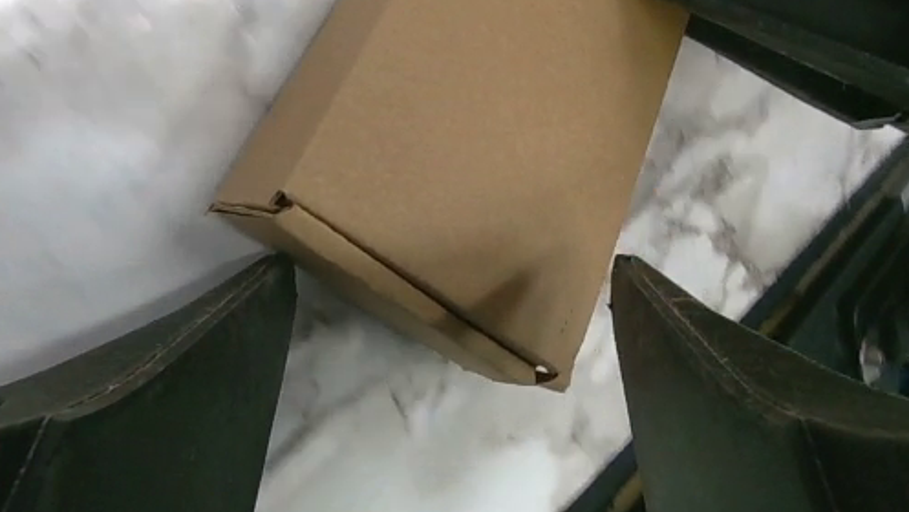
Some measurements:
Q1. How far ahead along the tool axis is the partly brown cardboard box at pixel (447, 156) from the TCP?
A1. about 1.7 cm

